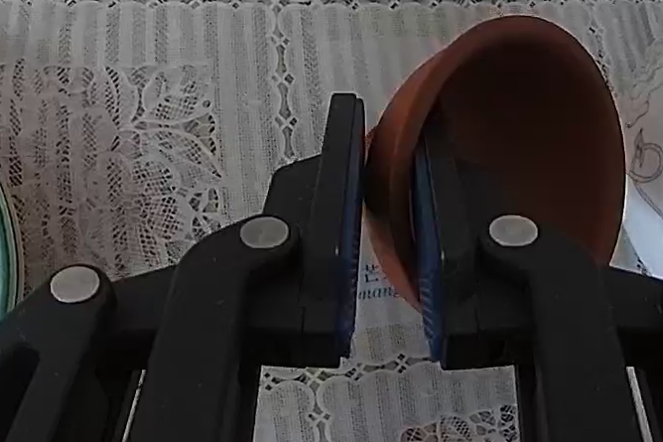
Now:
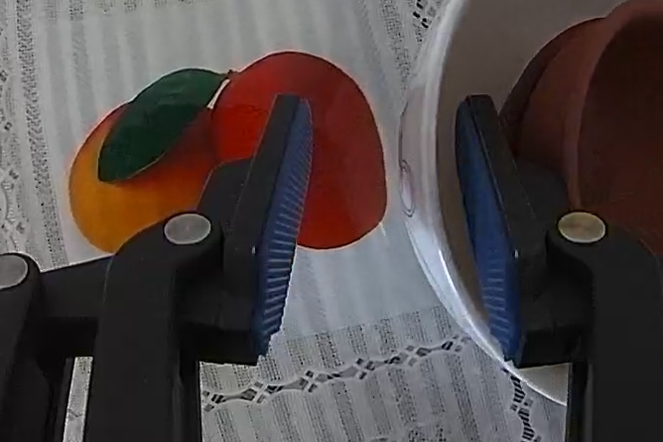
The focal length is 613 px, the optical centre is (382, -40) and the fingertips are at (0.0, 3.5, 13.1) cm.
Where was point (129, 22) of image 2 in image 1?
[401, 46]
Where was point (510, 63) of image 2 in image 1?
out of view
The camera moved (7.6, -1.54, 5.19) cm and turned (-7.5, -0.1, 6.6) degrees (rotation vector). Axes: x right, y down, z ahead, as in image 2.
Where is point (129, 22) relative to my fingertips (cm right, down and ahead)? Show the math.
In image 1: (401, 46)
Lens distortion: significant, but it mostly cancels in the depth
Corrected for the turn = (401, 46) rotated by (7.5, 0.1, -6.6) degrees = (407, -37)
Shift in x = 407 - 129 = 278 px
Pixels from centre = 407 - 382 = 25 px
Depth = (focal length × move right - pixels from centre × move ahead) / shift = (613 × 7.6 - 25 × 5.19) / 278 = (4658.8 - 129.75) / 278 = 4529.05 / 278 = 16.3 cm
Right of the camera ≈ -7.2 cm
Down from the camera ≈ 1.8 cm
From the fingertips = (right, down, depth) - fingertips = (-7.2, 1.8, 16.3) - (0.0, 3.5, 13.1) = (-7.2, -1.7, 3.2) cm
If I closed now, would that point be between the fingertips? no
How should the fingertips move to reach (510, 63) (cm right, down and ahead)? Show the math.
In image 1: out of view, so can't triangulate
Depth by eye ≈ 13.1 cm
Right of the camera = (x - centre x) × depth / focal length = (510 - 382) × 13.1 / 613 = 2.7 cm
Down from the camera = (y - centre y) × depth / focal length = (63 - (-40)) × 13.1 / 613 = 2.2 cm
From the fingertips = (right, down, depth) - fingertips = (2.7, 2.2, 13.1) - (0.0, 3.5, 13.1) = (2.7, -1.3, 0.0) cm
If I closed now, would that point be between the fingertips? maybe
